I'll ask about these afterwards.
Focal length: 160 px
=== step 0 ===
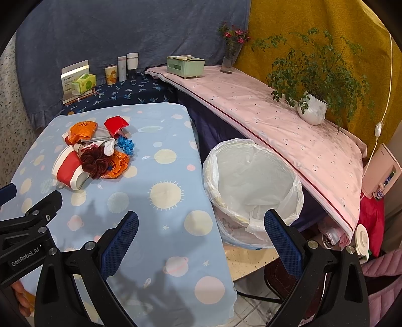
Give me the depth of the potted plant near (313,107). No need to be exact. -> 545 mm
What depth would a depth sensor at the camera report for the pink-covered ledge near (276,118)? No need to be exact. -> 557 mm
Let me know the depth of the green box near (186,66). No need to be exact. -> 673 mm
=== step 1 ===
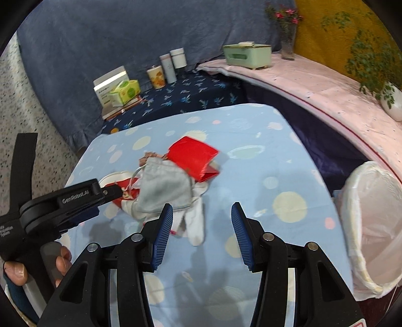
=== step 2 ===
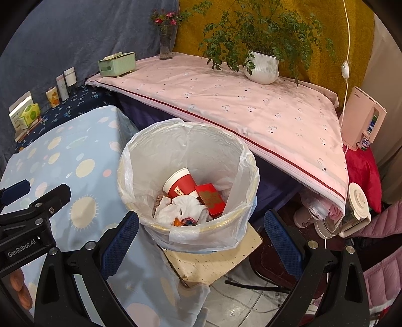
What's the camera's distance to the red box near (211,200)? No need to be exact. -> 386 mm
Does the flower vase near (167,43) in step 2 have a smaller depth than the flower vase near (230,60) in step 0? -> yep
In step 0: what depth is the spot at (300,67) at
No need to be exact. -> 618 mm
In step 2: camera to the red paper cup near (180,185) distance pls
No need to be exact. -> 401 mm
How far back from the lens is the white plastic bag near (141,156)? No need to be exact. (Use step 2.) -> 309 mm
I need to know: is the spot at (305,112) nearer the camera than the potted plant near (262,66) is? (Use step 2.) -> yep
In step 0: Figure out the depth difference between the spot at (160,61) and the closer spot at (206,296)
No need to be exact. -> 774 mm
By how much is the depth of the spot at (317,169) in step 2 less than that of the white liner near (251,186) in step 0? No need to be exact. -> 258 mm
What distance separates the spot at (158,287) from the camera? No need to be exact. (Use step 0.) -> 178 mm
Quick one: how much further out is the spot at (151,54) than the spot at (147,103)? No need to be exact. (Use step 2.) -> 550 mm
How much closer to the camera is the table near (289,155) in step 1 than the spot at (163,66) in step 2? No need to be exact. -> 471 mm
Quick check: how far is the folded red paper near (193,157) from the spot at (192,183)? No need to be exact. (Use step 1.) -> 42 mm
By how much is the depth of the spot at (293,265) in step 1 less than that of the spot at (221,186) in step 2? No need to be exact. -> 345 mm
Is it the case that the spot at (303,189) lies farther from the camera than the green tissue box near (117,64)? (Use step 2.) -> nope
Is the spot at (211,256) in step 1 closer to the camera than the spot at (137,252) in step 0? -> yep
